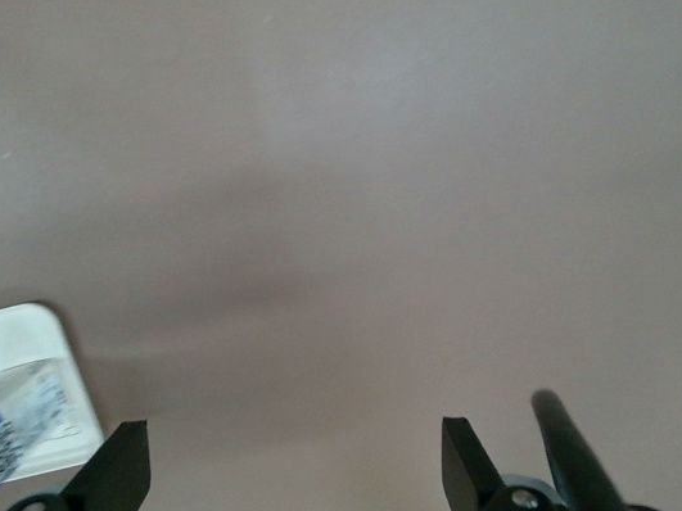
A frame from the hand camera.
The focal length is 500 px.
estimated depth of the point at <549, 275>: 61.2 cm.
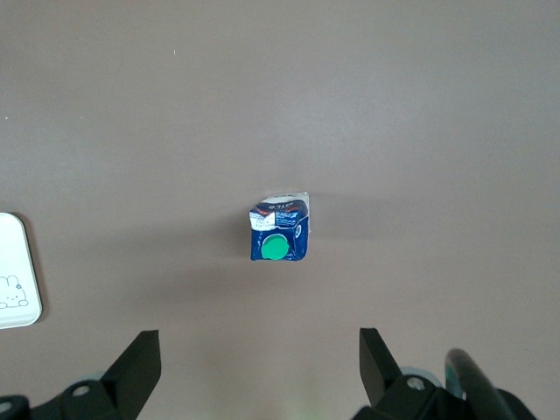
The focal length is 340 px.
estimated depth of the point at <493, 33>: 57.6 cm.
